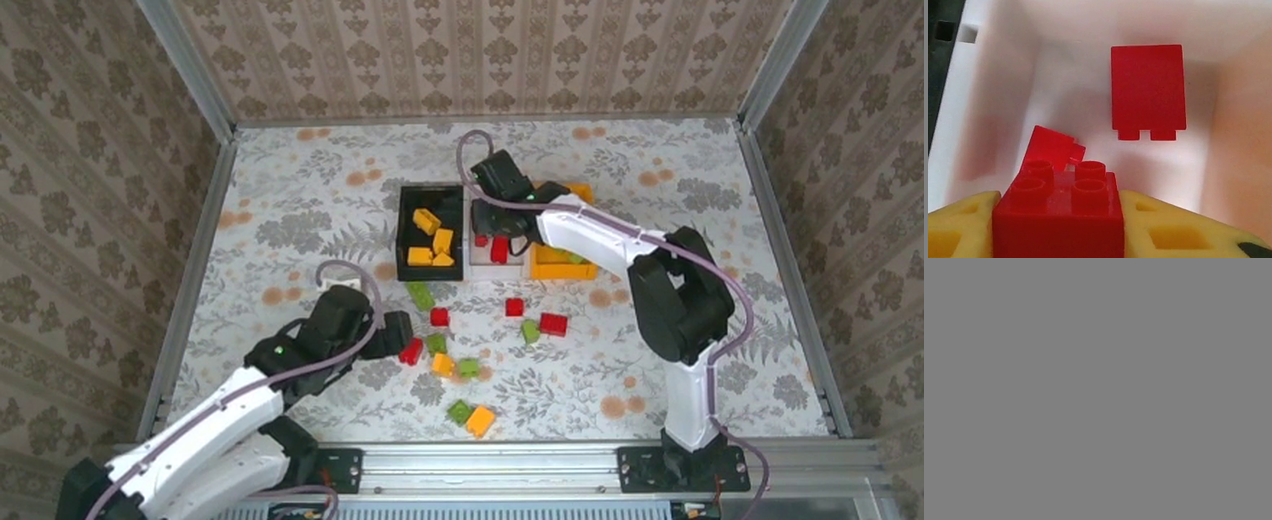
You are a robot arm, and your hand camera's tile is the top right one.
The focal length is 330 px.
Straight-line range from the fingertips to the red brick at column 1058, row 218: 22 mm.
